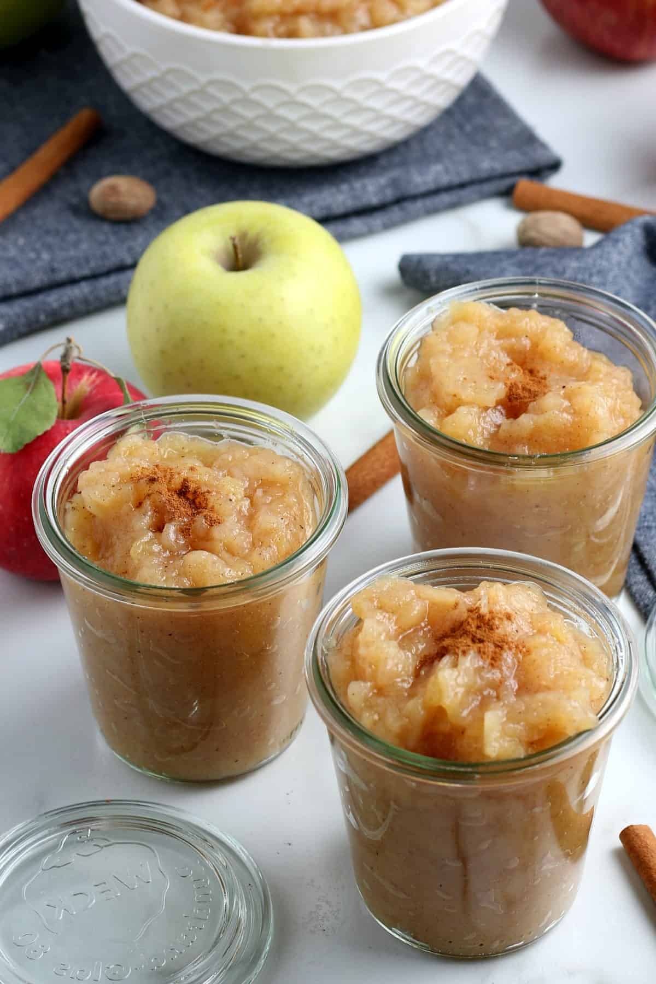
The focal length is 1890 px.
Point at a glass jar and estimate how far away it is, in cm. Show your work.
Pixel: (471, 812)
Opposite edges: (454, 954), (495, 552)
Span in pixels = sqrt((495 - 454)^2 + (954 - 552)^2) = 404 px
Actual span ≈ 10.4 cm
Distance = focal length * actual span / span in pixels = 1890 * 10.4 / 404 = 48.7 cm
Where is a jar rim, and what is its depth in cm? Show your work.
Pixel: (476, 568)
Opposite edges: (308, 686), (632, 642)
Span in pixels = sqrt((632 - 308)^2 + (686 - 642)^2) = 327 px
Actual span ≈ 8.5 cm
Distance = focal length * actual span / span in pixels = 1890 * 8.5 / 327 = 49.1 cm
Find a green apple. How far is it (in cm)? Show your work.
Pixel: (246, 308)
Opposite edges: (130, 294), (360, 322)
Span in pixels = sqrt((360 - 130)^2 + (322 - 294)^2) = 232 px
Actual span ≈ 8.0 cm
Distance = focal length * actual span / span in pixels = 1890 * 8.0 / 232 = 65.2 cm
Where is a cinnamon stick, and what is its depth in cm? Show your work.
Pixel: (372, 470)
Opposite edges: (348, 510), (393, 434)
Span in pixels = sqrt((393 - 348)^2 + (510 - 434)^2) = 88 px
Actual span ≈ 3.0 cm
Distance = focal length * actual span / span in pixels = 1890 * 3.0 / 88 = 64.4 cm
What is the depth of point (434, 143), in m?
0.813
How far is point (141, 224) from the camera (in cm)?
76.3
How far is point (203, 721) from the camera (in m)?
0.544
